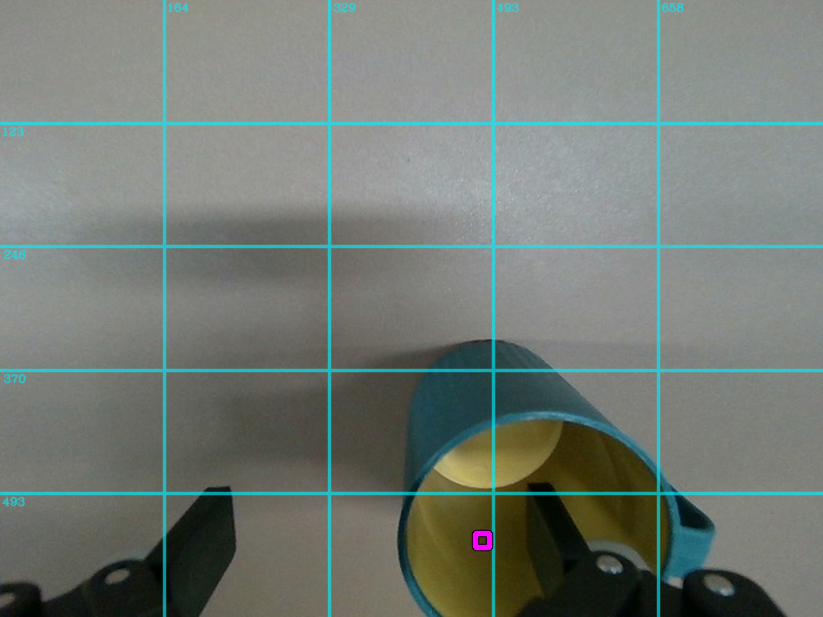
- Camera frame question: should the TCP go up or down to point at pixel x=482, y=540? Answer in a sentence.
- In the camera picture, the vertical way to aim at pixel x=482, y=540 is down.
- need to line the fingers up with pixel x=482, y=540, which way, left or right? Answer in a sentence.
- In this image, pixel x=482, y=540 sits on the gripper's right.
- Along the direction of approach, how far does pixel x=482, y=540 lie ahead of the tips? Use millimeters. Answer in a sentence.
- Along the gripper's pointing direction, pixel x=482, y=540 lies ahead of the fingertips by 27 mm.
